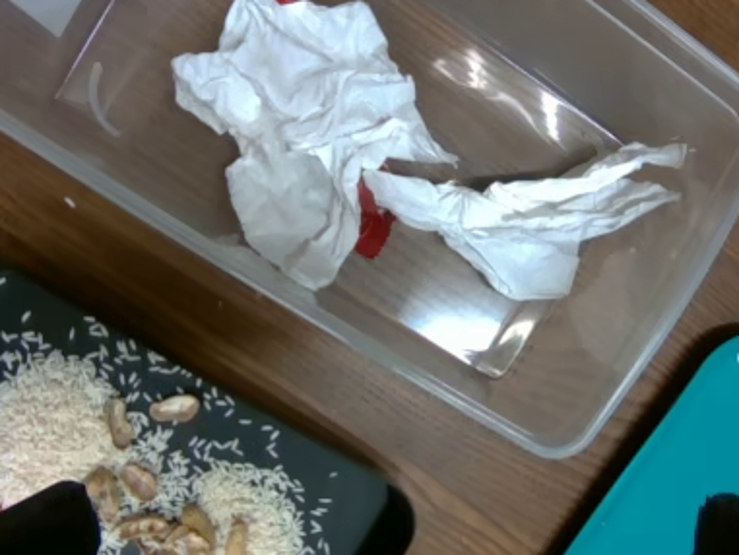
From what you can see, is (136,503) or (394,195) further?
(136,503)

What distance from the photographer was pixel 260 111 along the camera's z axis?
31.1 centimetres

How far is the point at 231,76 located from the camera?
0.31m

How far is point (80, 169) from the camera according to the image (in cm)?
28.0

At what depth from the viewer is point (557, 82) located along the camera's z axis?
0.35m

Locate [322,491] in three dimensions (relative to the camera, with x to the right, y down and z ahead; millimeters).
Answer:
(-26, 121, 354)

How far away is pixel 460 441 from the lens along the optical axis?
36.3 cm

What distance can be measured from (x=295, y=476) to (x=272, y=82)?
0.21 meters

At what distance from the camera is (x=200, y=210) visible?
0.35m

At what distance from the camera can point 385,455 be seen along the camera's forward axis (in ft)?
1.18

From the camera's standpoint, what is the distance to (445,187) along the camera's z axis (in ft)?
1.03

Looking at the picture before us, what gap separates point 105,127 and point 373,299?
17.0 cm

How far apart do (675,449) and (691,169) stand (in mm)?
175

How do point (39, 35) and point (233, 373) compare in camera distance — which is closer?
point (39, 35)

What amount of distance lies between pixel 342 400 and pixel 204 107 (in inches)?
6.78

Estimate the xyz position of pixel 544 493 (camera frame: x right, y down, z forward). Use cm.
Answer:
(10.5, 12.9, 36.8)

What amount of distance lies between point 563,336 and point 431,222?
11.3cm

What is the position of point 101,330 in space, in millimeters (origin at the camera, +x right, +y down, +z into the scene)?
(-142, 29, 342)

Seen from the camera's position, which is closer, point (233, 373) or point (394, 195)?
point (394, 195)

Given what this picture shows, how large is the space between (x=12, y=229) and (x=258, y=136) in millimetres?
145

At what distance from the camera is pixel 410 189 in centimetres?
31.0
